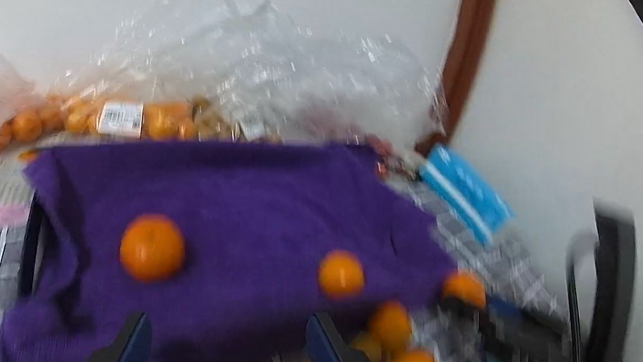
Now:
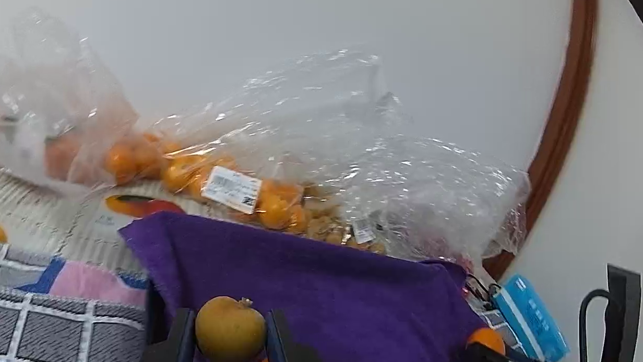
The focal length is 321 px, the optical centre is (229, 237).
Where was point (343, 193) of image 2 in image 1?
[225, 98]
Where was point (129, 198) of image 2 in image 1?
[37, 150]
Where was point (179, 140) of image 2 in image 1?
[72, 91]
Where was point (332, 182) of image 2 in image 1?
[216, 91]
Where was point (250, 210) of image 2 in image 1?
[139, 132]
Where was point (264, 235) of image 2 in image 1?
[144, 146]
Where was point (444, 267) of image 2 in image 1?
[346, 148]
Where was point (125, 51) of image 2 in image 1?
[17, 32]
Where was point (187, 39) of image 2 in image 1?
[66, 6]
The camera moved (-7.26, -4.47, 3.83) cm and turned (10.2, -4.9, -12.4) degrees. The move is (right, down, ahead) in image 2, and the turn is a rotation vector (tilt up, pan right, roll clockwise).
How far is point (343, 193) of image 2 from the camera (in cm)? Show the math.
In image 1: (225, 98)
Lens distortion: too large to triangulate
Depth by eye ≈ 35.1 cm
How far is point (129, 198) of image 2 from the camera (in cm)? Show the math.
In image 1: (37, 150)
Lens distortion: too large to triangulate
Depth by eye ≈ 30.3 cm
